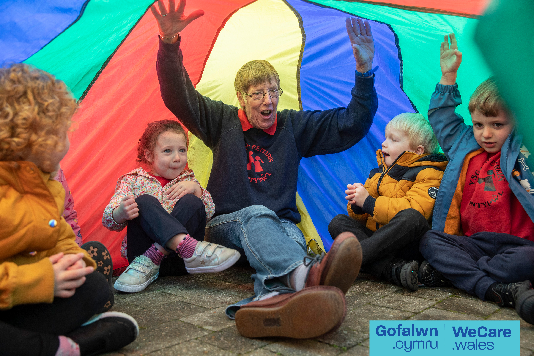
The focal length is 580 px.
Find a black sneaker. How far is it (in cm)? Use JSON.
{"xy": [432, 276], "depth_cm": 178.6}
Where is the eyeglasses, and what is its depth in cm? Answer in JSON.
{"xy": [262, 94], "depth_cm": 201.8}
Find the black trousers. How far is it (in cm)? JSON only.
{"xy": [385, 238], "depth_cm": 181.0}
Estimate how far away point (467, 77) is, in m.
2.100
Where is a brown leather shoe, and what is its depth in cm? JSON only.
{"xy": [293, 314], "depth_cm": 131.8}
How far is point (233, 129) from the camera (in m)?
2.047
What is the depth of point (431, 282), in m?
1.786
